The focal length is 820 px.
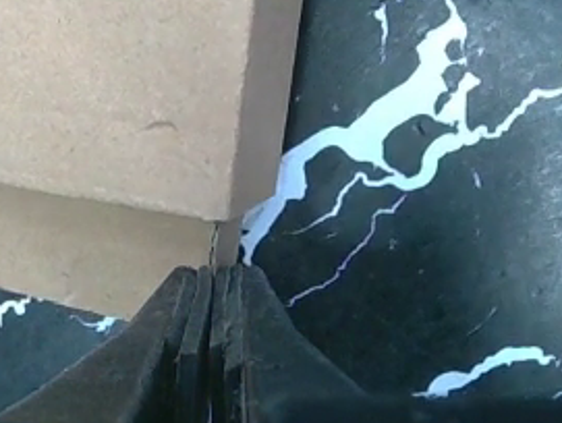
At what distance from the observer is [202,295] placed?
0.428 feet

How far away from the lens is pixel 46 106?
0.15 m

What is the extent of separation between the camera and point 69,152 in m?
0.15

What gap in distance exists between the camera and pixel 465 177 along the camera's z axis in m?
0.16

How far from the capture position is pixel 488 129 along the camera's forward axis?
161mm

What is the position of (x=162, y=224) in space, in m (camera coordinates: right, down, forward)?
(-0.024, 0.003, 0.167)

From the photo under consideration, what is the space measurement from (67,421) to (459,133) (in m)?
0.11

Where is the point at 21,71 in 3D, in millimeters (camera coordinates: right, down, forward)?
(-47, -25, 146)

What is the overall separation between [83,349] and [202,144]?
66mm

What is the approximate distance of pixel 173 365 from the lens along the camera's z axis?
0.353 ft

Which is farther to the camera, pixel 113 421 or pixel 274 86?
pixel 274 86

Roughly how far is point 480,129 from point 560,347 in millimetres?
45

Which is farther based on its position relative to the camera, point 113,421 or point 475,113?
point 475,113

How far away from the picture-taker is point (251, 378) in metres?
0.09

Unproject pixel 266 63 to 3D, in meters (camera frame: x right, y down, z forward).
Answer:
(-0.003, -0.027, 0.150)

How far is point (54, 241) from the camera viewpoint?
0.17 meters

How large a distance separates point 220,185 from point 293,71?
3.9 cm

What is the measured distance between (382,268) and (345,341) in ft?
0.06

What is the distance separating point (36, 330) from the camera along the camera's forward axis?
184 mm

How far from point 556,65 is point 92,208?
0.318 ft
